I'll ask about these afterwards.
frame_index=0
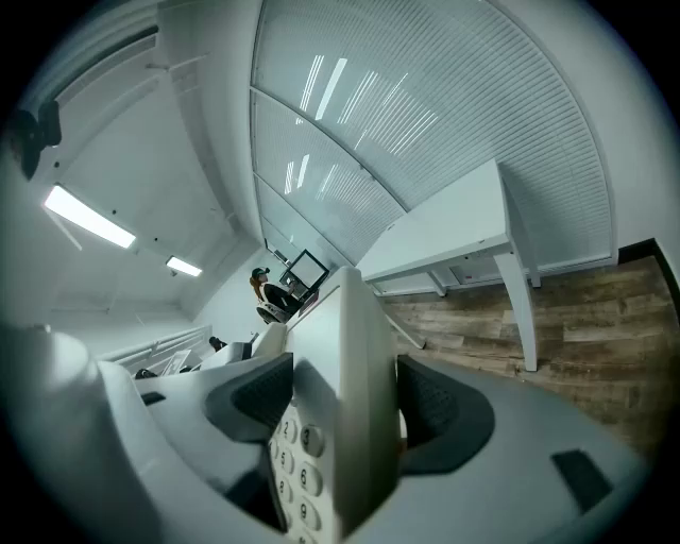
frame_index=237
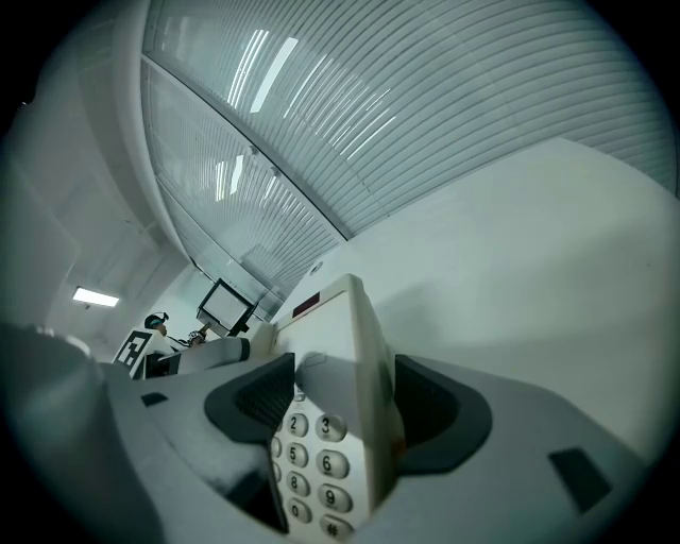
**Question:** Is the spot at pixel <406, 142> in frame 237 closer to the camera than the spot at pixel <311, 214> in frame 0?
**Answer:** Yes

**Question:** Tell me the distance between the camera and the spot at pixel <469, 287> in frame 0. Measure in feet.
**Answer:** ~3.6 feet

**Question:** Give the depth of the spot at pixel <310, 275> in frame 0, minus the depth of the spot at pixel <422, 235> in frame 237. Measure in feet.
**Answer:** 6.5 feet

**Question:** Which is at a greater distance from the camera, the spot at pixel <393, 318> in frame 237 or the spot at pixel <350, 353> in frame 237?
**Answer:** The spot at pixel <393, 318> in frame 237

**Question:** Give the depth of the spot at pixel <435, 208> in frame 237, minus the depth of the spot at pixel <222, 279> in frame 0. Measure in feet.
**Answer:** -12.5 feet

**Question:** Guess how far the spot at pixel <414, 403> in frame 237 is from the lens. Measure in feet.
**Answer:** ~0.2 feet

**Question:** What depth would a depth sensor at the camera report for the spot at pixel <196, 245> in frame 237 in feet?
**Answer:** ~5.6 feet

